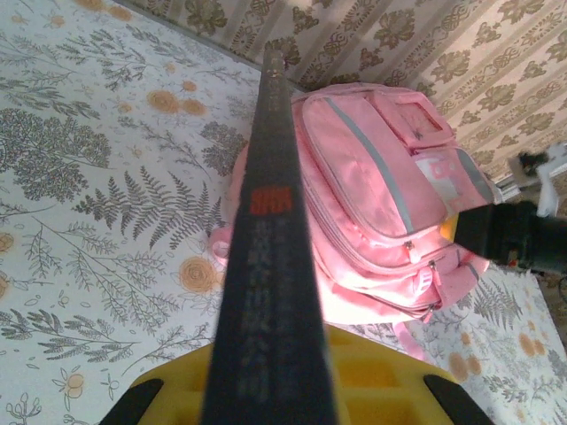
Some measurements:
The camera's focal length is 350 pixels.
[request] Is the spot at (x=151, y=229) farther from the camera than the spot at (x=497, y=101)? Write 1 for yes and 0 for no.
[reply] 0
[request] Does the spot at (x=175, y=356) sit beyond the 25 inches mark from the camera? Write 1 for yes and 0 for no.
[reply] 0
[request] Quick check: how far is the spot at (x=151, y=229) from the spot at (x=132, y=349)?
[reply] approximately 4.7 inches
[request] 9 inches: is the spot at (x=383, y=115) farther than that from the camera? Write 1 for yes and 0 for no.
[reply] 1
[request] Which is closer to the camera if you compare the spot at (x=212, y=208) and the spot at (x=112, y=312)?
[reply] the spot at (x=112, y=312)
